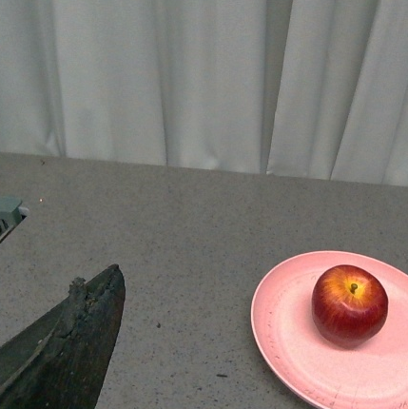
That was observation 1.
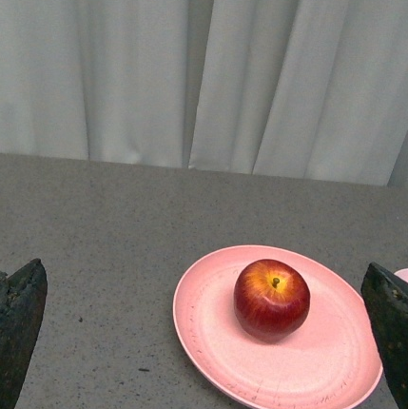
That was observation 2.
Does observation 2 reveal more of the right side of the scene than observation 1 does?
yes
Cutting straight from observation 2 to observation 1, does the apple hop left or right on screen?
right
